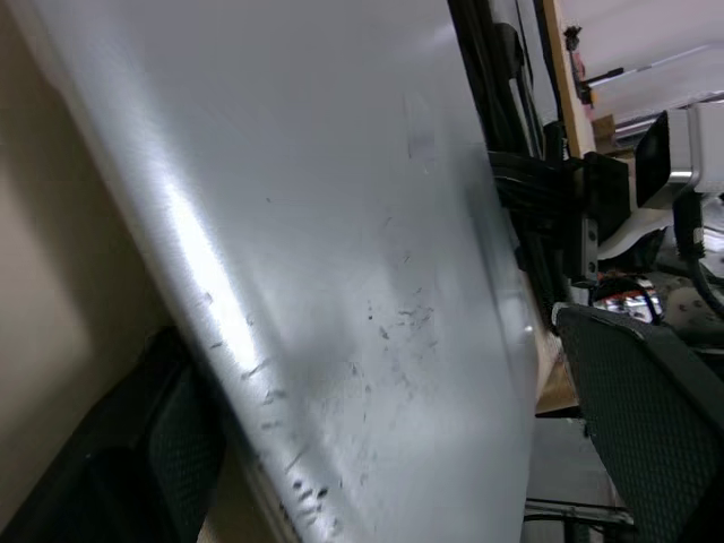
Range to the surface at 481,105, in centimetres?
approx. 30.9 centimetres
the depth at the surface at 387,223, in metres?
approx. 0.125 metres
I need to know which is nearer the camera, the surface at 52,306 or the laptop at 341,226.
the surface at 52,306
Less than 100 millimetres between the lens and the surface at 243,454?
yes
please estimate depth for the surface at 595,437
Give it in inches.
approx. 3.3 inches
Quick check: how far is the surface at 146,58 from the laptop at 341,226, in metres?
approx. 0.052 metres
